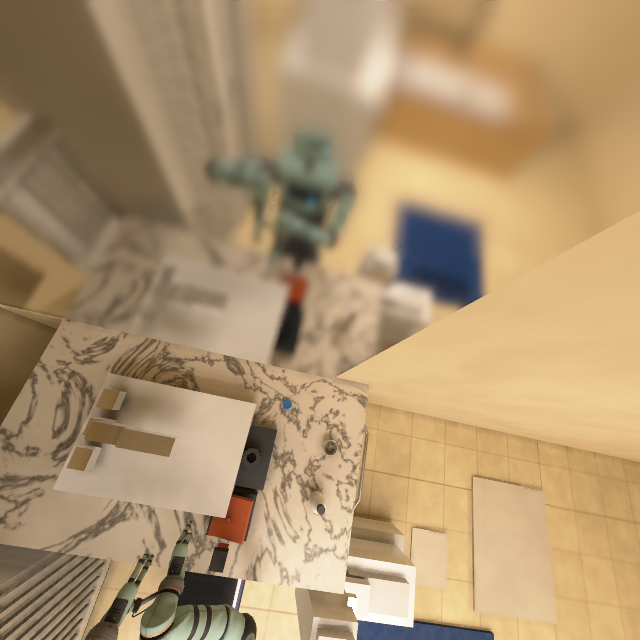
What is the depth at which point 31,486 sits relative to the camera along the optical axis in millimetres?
1025

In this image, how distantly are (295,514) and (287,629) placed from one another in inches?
49.29

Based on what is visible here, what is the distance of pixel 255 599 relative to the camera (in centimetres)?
169.6

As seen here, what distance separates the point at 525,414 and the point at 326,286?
1564 mm

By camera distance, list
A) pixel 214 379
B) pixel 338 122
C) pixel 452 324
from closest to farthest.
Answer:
1. pixel 338 122
2. pixel 452 324
3. pixel 214 379

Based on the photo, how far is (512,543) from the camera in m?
2.04

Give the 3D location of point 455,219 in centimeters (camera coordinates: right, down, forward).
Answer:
(7.0, -5.2, 13.5)

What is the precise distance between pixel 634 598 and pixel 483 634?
139.1 cm

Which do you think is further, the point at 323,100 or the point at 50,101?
the point at 50,101

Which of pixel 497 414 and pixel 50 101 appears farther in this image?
pixel 497 414

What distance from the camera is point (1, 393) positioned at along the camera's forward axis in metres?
1.48

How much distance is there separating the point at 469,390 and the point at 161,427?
1259mm

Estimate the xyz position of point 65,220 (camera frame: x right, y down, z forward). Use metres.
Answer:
(-0.204, -0.080, 0.210)

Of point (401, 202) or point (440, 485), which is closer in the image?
point (401, 202)

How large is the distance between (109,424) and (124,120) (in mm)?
1146

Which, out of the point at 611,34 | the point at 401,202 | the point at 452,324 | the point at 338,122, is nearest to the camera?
the point at 611,34

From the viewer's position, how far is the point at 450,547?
6.501 feet

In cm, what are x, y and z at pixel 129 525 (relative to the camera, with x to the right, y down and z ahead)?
(-75.3, 81.2, 103.7)

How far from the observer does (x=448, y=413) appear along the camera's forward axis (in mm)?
1865

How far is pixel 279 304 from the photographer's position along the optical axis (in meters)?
0.29

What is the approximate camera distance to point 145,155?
136 millimetres

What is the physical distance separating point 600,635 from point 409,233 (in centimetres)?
363.8

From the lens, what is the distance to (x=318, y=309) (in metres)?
0.28
